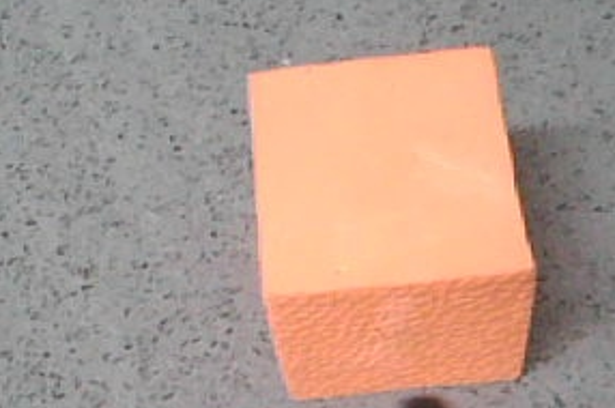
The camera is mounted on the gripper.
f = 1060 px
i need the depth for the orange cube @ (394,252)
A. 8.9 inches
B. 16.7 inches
A.
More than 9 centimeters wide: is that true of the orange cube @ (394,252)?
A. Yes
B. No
B.
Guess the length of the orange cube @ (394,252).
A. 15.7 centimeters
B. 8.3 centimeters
B.
